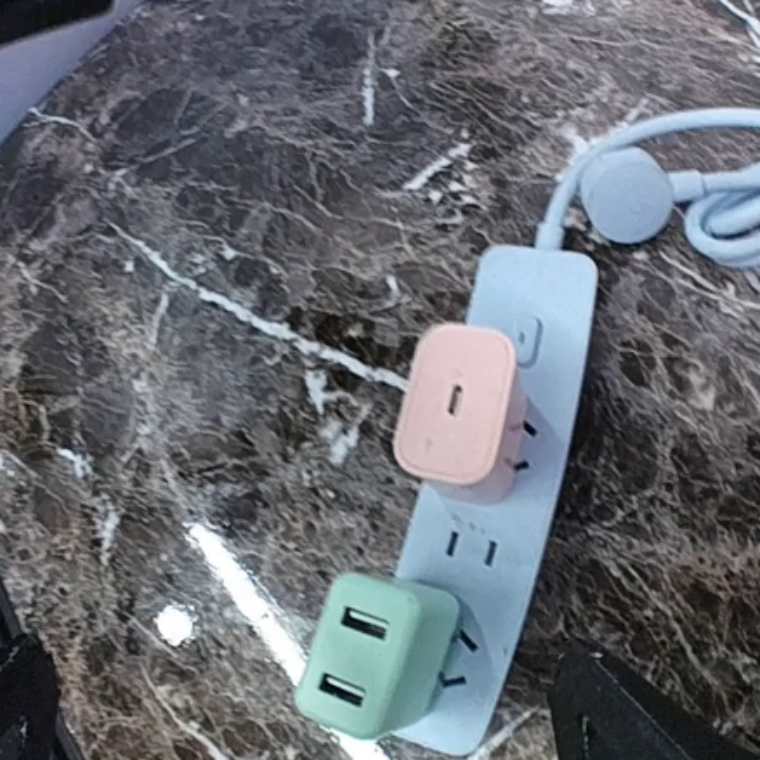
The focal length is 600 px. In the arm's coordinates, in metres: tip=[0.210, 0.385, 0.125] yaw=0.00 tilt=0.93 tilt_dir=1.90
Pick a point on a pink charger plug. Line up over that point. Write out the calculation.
Pink charger plug: pixel (462, 420)
Going straight down, the gripper lands at: (378, 663)
Offset right in the image ≈ 0.024 m
Offset up in the image ≈ 0.059 m
Image right, in the arm's axes = (cos(yaw), sin(yaw)) = (cos(0.00), sin(0.00)) = (1.000, 0.000)
Image up, in the arm's axes = (-sin(yaw), cos(yaw)) = (0.000, 1.000)
Move = offset right · image right + offset up · image up = 0.024 · (1.000, 0.000) + 0.059 · (0.000, 1.000) = (0.024, 0.059) m
New position = tip + move = (0.210, 0.385) + (0.024, 0.059) = (0.234, 0.444) m
Distance to move = √(0.024² + 0.059²) = 0.064 m
Lined up before moving (within 0.02 m)? 0.064 ≥ 0.02, so no
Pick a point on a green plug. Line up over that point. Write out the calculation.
Green plug: pixel (368, 684)
Going straight down, the gripper lands at: (378, 663)
Offset right in the image ≈ -0.002 m
Offset up in the image ≈ -0.006 m
Image right, in the arm's axes = (cos(yaw), sin(yaw)) = (cos(0.00), sin(0.00)) = (1.000, 0.000)
Image up, in the arm's axes = (-sin(yaw), cos(yaw)) = (0.000, 1.000)
Move = offset right · image right + offset up · image up = -0.002 · (1.000, 0.000) + (-0.006) · (0.000, 1.000) = (-0.002, -0.006) m
New position = tip + move = (0.210, 0.385) + (-0.002, -0.006) = (0.208, 0.379) m
Distance to move = √((-0.002)² + (-0.006)²) = 0.006 m
Lined up before moving (within 0.02 m)? 0.006 < 0.02, so yes
